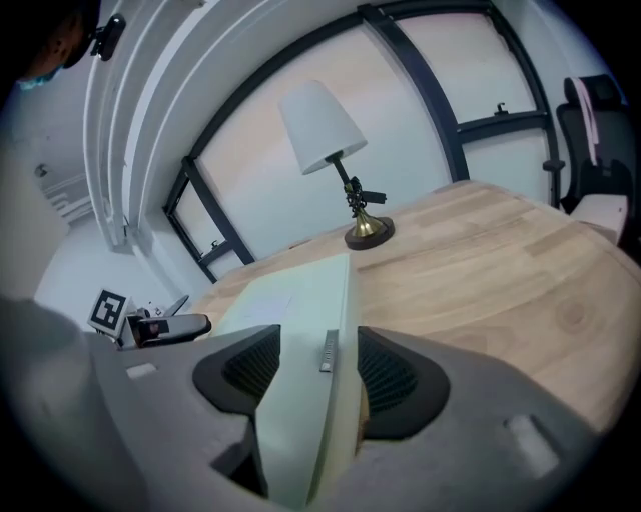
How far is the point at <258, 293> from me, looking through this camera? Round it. Roughly 19 centimeters.
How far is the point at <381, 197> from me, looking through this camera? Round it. Roughly 32 centimeters.
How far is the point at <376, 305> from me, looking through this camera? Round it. Roughly 19 centimeters.
